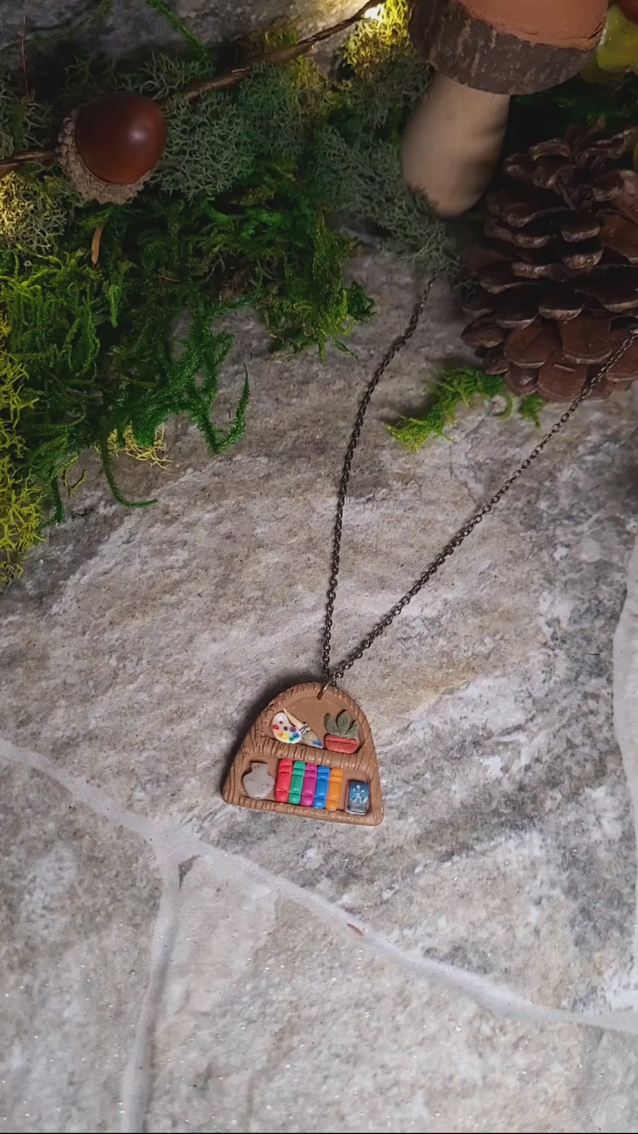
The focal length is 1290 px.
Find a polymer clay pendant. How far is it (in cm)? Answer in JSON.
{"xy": [309, 760], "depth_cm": 31.7}
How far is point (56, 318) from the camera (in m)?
0.32
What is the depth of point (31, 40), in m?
0.30
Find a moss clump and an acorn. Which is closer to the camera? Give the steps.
Moss clump: pixel (456, 397), depth ≈ 33.1 cm
Acorn: pixel (113, 146), depth ≈ 29.1 cm
Comparison: 29.1 < 33.1
Closer: acorn
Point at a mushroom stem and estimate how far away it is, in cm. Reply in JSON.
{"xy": [454, 144], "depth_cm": 31.8}
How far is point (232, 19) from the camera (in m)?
0.31
